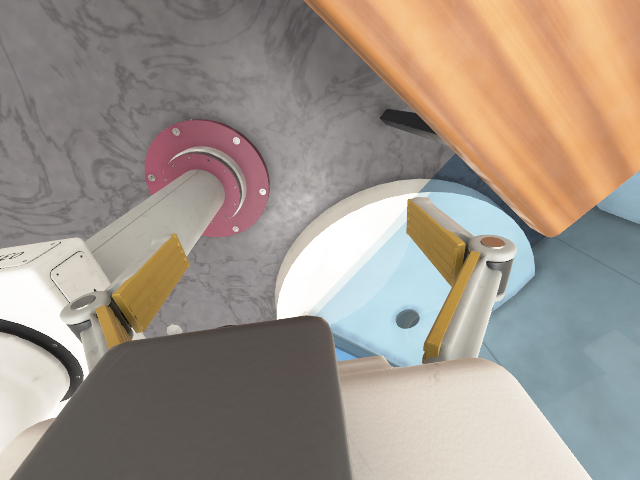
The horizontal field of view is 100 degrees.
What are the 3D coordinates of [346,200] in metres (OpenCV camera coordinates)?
(0.116, -0.173, 1.170)

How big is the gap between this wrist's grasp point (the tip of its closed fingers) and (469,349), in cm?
11.7

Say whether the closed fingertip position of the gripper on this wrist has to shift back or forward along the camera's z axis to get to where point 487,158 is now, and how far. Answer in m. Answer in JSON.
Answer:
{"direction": "forward", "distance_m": 0.145}

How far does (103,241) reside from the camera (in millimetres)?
486

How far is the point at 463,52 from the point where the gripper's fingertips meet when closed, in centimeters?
25.7

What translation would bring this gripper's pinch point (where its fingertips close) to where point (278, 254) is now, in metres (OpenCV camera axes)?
(-0.187, 0.076, 1.138)

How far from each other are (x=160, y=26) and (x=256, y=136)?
434 mm

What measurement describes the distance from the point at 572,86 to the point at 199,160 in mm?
963

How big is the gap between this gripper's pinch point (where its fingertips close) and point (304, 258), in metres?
1.006

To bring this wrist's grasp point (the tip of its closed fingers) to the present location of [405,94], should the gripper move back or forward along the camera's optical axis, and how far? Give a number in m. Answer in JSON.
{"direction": "forward", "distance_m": 0.117}

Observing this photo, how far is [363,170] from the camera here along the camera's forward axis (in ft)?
3.747

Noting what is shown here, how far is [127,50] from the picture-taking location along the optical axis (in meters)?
0.892

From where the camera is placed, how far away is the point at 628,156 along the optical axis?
0.329 metres

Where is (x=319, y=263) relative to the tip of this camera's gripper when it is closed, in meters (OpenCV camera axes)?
(0.014, 0.108, 1.004)

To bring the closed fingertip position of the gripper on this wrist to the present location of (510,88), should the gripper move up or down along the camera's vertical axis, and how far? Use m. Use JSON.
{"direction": "up", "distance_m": 0.156}

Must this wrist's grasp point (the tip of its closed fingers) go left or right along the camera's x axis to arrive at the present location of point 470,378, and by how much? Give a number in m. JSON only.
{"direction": "right", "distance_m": 0.043}

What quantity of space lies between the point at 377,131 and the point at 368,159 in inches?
4.44

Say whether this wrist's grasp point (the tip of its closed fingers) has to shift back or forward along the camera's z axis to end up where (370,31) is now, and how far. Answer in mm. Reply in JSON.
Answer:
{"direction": "forward", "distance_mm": 79}

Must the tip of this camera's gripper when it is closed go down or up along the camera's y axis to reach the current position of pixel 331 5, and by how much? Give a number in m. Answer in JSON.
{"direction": "up", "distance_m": 0.207}

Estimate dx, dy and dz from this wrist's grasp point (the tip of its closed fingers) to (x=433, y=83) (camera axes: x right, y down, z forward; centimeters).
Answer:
(13.3, -15.6, 10.3)
